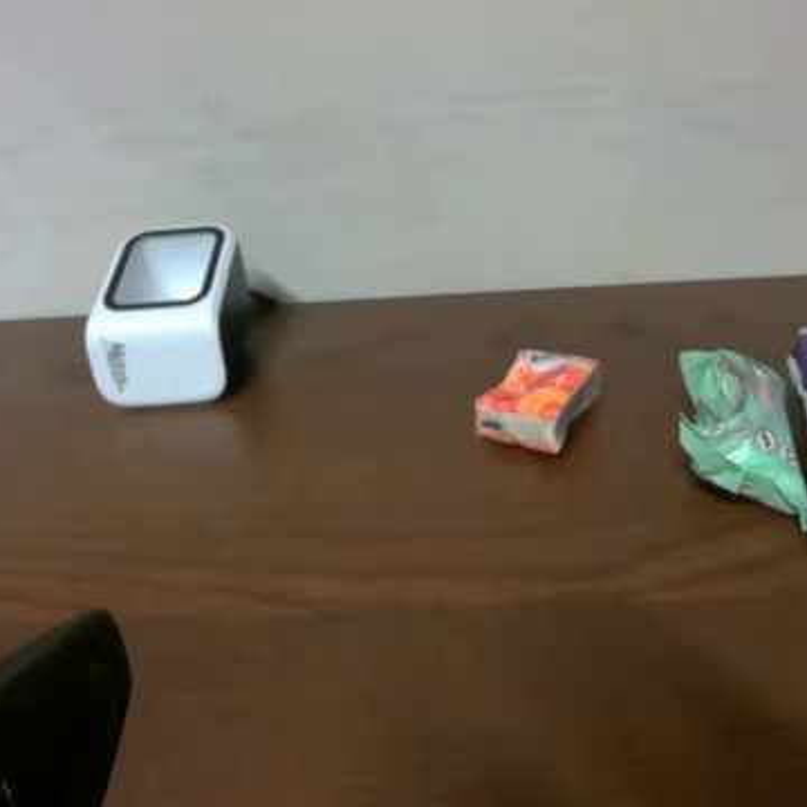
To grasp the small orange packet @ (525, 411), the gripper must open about 2.1 inches.
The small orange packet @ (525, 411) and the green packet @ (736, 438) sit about 4.4 inches from each other.
